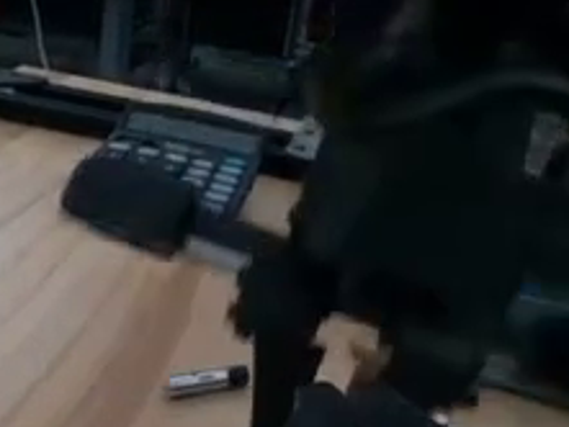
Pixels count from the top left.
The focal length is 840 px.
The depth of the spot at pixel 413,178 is 7.9 in.
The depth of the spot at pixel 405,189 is 7.9 in.
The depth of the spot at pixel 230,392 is 15.8 in.
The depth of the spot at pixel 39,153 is 26.2 in.
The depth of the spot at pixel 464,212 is 7.7 in.
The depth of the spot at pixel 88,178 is 9.2 in.
